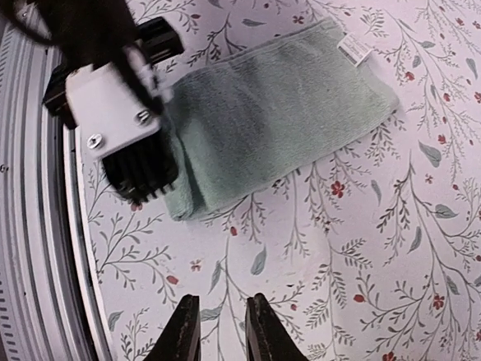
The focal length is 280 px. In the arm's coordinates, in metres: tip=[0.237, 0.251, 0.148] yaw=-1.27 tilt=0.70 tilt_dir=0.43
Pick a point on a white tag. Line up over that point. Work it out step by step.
White tag: pixel (355, 50)
Spot straight below the gripper: (240, 264)
Gap right in the image ≈ 0.137 m
Gap up in the image ≈ 0.208 m
Image right, in the arm's axes = (cos(yaw), sin(yaw)) = (cos(-1.27), sin(-1.27)) = (0.296, -0.955)
Image up, in the arm's axes = (-sin(yaw), cos(yaw)) = (0.955, 0.296)
Move = gap right × image right + gap up × image up = 0.137 × (0.296, -0.955) + 0.208 × (0.955, 0.296) = (0.239, -0.069) m
Target = tip + move = (0.237, 0.251) + (0.239, -0.069) = (0.476, 0.182) m
Length of the move = √(0.239² + (-0.069)²) = 0.249 m
Lined up before moving (within 0.02 m)? 0.249 ≥ 0.02, so no
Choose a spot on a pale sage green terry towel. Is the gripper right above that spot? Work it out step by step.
Pale sage green terry towel: pixel (270, 109)
Spot straight below the gripper: (240, 264)
Gap right in the image ≈ 0.033 m
Gap up in the image ≈ 0.138 m
Image right, in the arm's axes = (cos(yaw), sin(yaw)) = (cos(-1.27), sin(-1.27)) = (0.296, -0.955)
Image up, in the arm's axes = (-sin(yaw), cos(yaw)) = (0.955, 0.296)
Move = gap right × image right + gap up × image up = 0.033 × (0.296, -0.955) + 0.138 × (0.955, 0.296) = (0.142, 0.009) m
Target = tip + move = (0.237, 0.251) + (0.142, 0.009) = (0.379, 0.260) m
Length of the move = √(0.142² + 0.009²) = 0.142 m
Lined up (within 0.02 m)? 0.142 ≥ 0.02, so no
